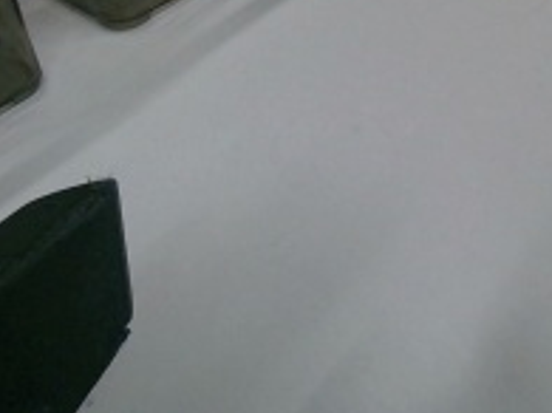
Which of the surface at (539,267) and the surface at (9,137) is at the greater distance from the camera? surface at (9,137)
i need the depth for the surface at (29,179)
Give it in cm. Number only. 18.5
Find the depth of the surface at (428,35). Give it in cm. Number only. 22.3
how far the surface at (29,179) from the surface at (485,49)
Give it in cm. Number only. 15.8
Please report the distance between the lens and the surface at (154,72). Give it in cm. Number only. 21.3
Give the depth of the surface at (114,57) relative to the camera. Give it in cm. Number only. 21.8
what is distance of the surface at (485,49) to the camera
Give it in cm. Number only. 21.7
